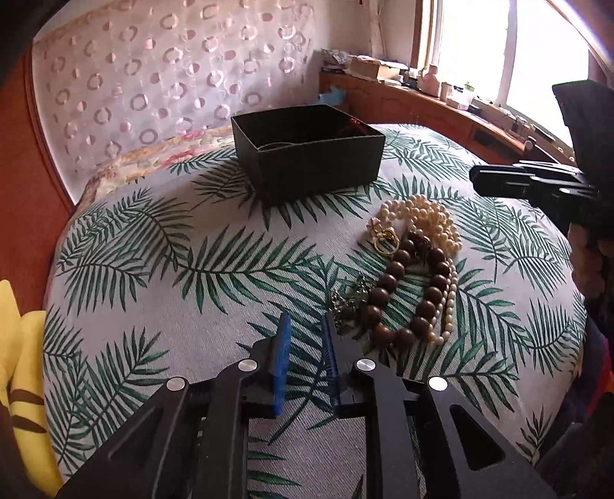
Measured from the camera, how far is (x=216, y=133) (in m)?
1.087

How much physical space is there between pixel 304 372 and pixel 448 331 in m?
0.096

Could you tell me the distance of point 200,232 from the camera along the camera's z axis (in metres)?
0.188

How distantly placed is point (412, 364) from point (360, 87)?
6.415ft

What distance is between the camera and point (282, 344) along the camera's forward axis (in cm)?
9.4

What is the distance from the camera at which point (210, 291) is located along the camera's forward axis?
0.499 ft

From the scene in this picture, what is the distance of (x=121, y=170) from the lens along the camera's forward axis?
823 millimetres

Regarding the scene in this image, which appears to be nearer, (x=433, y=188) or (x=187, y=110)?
(x=433, y=188)

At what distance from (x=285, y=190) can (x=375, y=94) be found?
171.0 centimetres

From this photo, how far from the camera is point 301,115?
26.3 cm

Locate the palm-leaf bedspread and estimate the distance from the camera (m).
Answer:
[161, 246], 0.178 m

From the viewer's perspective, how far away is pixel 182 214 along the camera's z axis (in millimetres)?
205

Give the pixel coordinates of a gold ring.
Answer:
(386, 240)

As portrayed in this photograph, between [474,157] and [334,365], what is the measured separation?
460mm

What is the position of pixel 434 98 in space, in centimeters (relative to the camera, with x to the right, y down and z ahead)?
(84.6, -107.7, 111.3)

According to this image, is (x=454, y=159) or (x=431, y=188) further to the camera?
(x=454, y=159)

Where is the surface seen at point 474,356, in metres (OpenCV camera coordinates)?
(0.114, 0.065, 0.122)

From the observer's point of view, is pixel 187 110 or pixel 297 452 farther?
pixel 187 110

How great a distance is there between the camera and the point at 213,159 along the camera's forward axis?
0.913 ft

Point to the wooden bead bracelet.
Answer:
(403,292)
